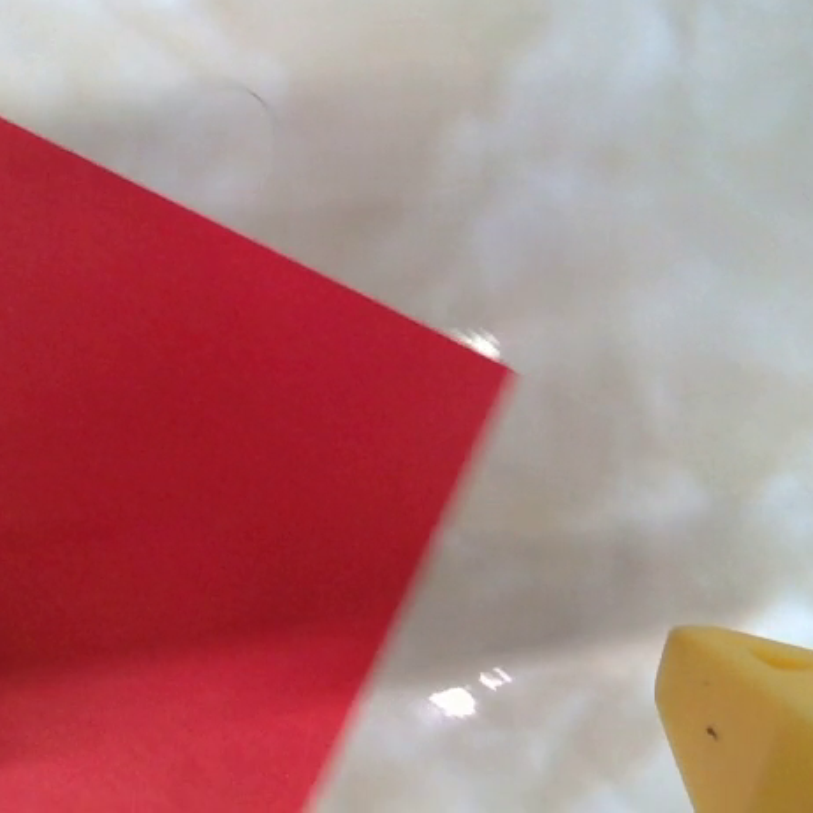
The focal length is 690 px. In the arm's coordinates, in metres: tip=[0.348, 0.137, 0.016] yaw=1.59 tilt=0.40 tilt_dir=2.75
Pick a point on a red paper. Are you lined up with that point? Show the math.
Red paper: at (67, 421)
Spot straight below the gripper: (310, 630)
Error right in the picture: about -0.033 m
Error up in the picture: about 0.033 m
Picture right, in the arm's axes = (cos(yaw), sin(yaw)) = (cos(1.59), sin(1.59)) = (-0.019, 1.000)
Picture up, in the arm's axes = (-sin(yaw), cos(yaw)) = (-1.000, -0.019)
Move = error right * picture right + error up * picture up = -0.033 * (-0.019, 1.000) + 0.033 * (-1.000, -0.019) = (-0.032, -0.034) m
New position = tip + move = (0.348, 0.137) + (-0.032, -0.034) = (0.316, 0.103) m
Length of the move = sqrt((-0.032)^2 + (-0.034)^2) = 0.047 m
Lined up (within 0.02 m)? 0.047 >= 0.02, so no
